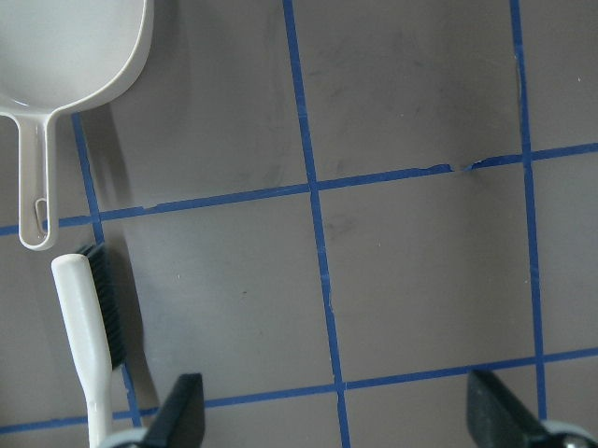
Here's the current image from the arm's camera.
Q: How far ahead of the fingertips is the brush seen at (x=81, y=274), measured along the gripper's pointing direction?
Options: 27.6cm | 58.5cm
A: 27.6cm
Q: image from the wrist: is it up or down to get on the handle seen at (x=38, y=210)
Options: up | down
A: up
Q: Project the fingertip-to-handle seen at (x=38, y=210) vector onto the approach axis: how long is it?
Options: 54.2cm | 26.7cm
A: 26.7cm
Q: How far laterally do the gripper fingers have to travel to be aligned with the handle seen at (x=38, y=210)?
Options: right by 26.9cm | left by 26.9cm
A: left by 26.9cm
Q: In this wrist-cam shot, is the brush seen at (x=81, y=274) on the left or the right side of the fingers?
Options: right | left
A: left
